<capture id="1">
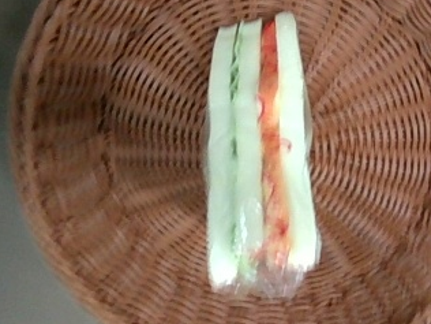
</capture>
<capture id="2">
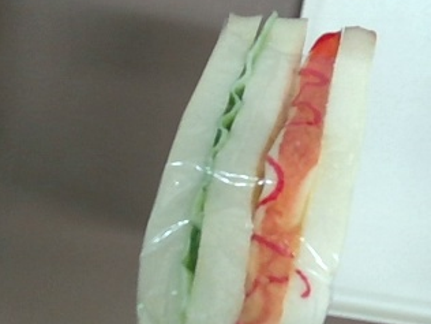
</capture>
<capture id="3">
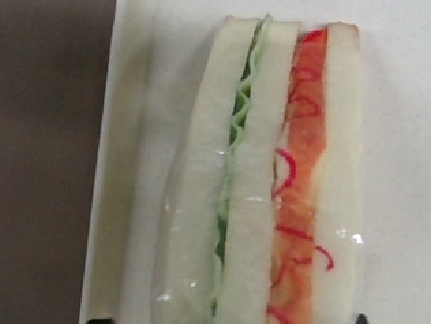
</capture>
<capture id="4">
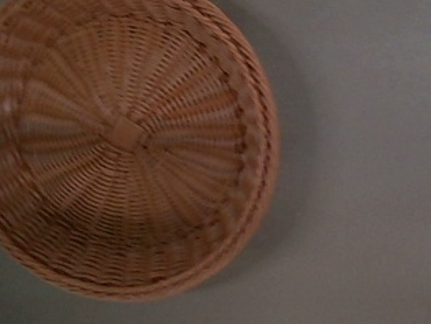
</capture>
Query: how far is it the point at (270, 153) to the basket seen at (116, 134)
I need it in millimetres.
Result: The distance is about 159 mm.
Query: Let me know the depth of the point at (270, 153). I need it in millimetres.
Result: I'd say 450 mm.
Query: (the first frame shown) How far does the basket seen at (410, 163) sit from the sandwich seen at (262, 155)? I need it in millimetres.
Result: About 122 mm.
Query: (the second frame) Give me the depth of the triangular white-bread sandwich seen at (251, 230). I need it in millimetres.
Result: Maybe 135 mm.
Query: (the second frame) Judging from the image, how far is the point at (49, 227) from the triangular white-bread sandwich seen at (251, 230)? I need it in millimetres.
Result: Close to 325 mm.
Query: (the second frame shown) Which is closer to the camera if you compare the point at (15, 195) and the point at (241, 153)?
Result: The point at (241, 153) is closest.
